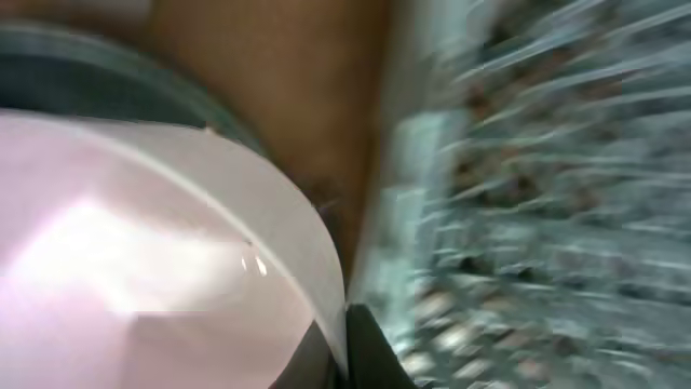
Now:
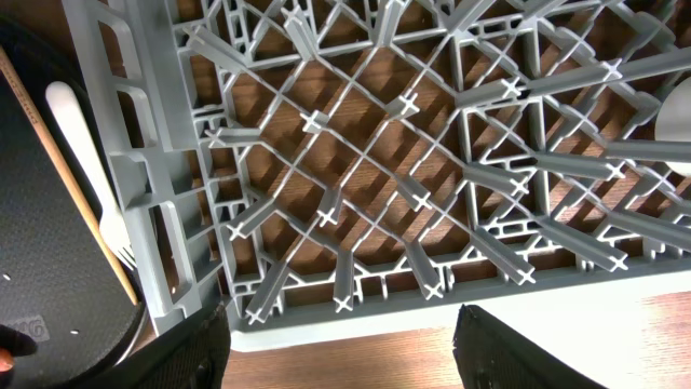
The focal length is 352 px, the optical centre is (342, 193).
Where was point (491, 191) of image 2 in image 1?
out of view
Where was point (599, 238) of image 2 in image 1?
out of view
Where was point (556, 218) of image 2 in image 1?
out of view
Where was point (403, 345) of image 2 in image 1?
out of view
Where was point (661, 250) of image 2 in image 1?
out of view
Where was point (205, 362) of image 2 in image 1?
on the gripper
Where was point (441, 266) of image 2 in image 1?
out of view
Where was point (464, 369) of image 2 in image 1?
on the gripper
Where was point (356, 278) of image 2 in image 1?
out of view
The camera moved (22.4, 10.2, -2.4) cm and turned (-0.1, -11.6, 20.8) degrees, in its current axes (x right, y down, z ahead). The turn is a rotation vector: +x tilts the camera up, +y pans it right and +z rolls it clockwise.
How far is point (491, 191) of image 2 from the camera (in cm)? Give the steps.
In image 1: out of view, so can't triangulate
Estimated depth ≈ 28.5 cm
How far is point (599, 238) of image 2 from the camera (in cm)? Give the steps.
In image 1: out of view, so can't triangulate
Estimated depth ≈ 27.7 cm
